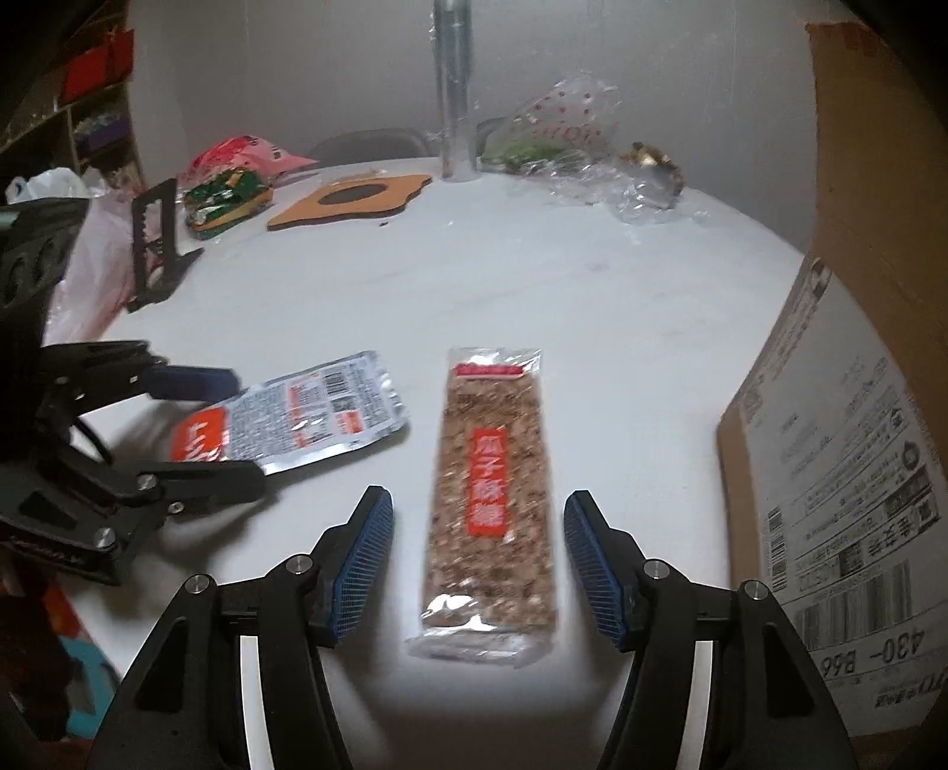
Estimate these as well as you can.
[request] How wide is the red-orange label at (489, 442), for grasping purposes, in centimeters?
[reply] 1.3 cm
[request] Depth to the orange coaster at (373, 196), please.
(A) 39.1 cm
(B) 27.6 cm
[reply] A
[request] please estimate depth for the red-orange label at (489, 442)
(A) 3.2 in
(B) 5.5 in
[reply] B
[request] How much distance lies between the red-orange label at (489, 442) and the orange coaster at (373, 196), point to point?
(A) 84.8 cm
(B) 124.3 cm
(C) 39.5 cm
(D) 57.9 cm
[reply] C
